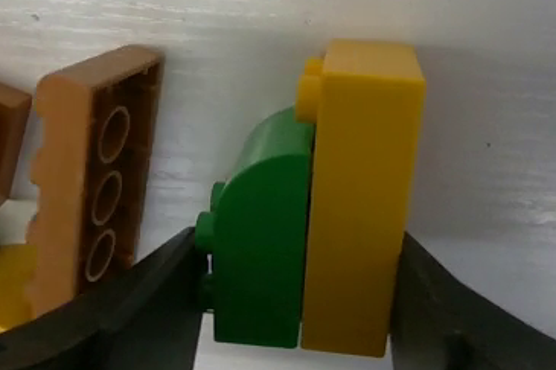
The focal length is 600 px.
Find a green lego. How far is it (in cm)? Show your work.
Location: (252, 232)
Endpoints: (244, 343), (259, 124)
Size in pixels = √((259 − 244)² + (343 − 124)²) = 220 px
True size ≈ 4.9 cm
Distance = focal length × true size / size in pixels = 600 × 4.9 / 220 = 13.4 cm
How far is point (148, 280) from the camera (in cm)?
10.7
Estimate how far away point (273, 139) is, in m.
0.126
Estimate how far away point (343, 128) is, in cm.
11.4
